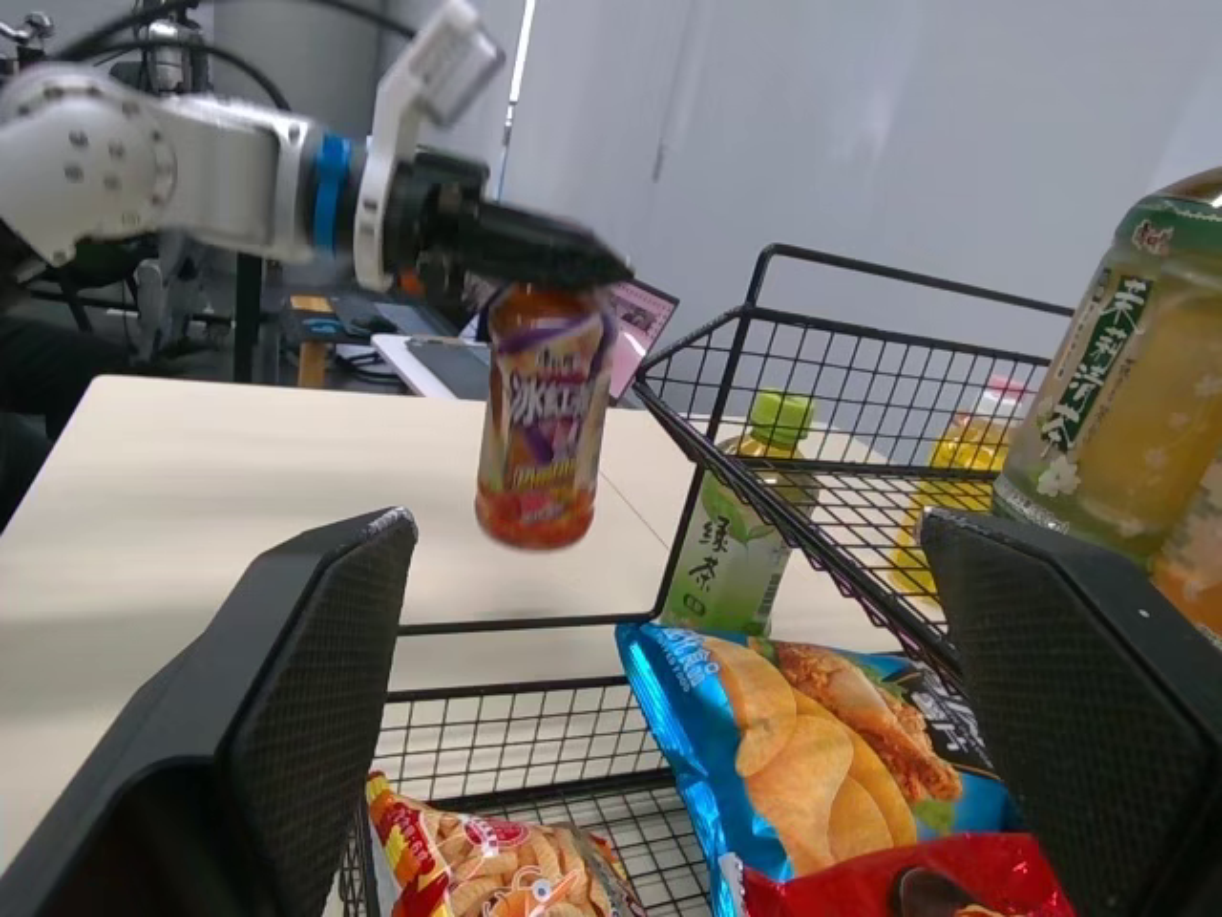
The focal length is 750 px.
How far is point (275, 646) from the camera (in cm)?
6.4
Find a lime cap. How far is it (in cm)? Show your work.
Position in the image: (783, 415)
Edges: (752, 414), (810, 424)
Span in the image = √((810 - 752)² + (424 - 414)²) = 59 px
Real span ≈ 2.9 cm
Depth = focal length · real span / span in the image = 750 · 2.9 / 59 = 36.9 cm
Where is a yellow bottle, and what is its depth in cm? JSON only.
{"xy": [978, 440], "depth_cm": 50.5}
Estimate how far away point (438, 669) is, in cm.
36.2
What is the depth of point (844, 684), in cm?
27.0
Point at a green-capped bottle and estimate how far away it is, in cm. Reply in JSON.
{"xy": [732, 558], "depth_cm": 38.1}
